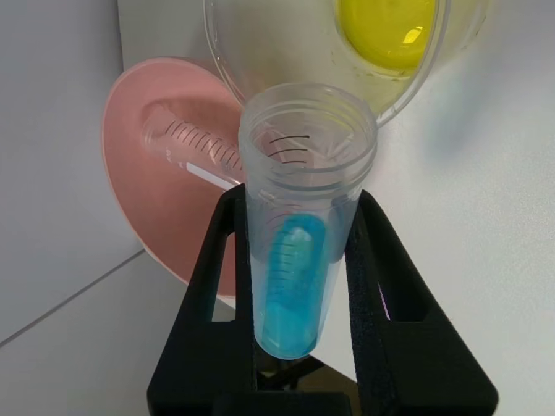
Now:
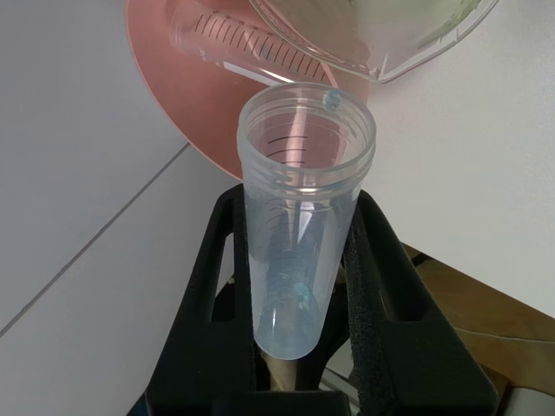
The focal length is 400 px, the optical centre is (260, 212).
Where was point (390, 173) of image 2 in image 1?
[336, 293]
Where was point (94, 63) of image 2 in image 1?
[60, 160]
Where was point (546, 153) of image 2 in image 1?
[475, 270]
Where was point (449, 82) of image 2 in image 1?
[386, 201]
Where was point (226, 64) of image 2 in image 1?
[188, 165]
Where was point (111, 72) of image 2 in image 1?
[74, 171]
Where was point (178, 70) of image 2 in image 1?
[142, 171]
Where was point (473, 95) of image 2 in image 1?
[408, 214]
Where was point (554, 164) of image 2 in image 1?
[483, 281]
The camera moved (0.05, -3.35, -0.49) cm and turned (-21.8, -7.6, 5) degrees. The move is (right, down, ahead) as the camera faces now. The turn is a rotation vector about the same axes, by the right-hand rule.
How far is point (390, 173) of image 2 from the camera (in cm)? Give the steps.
Match in image 1: (336, 293)
Lens distortion: small
Corrected for the turn = (336, 293) rotated by (21.8, 7.6, -5) degrees = (393, 129)
Disparity in y = 129 - 173 = -44 px
Pixels from centre = 129 - 212 = -83 px
Depth = (focal length * move down - pixels from centre * move ahead) / disparity = (400 * (-3.35) - (-83) * (-0.49)) / (-44) = (-1340 - 40.67) / (-44) = -1380.67 / (-44) = 31.4 cm
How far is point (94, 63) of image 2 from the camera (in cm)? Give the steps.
Match in image 1: (60, 160)
Lens distortion: small
Corrected for the turn = (60, 160) rotated by (21.8, 7.6, -5) degrees = (93, 15)
Disparity in y = 15 - 63 = -48 px
Pixels from centre = 15 - 212 = -197 px
Depth = (focal length * move down - pixels from centre * move ahead) / disparity = (400 * (-3.35) - (-197) * (-0.49)) / (-48) = (-1340 - 96.53) / (-48) = -1436.53 / (-48) = 29.9 cm
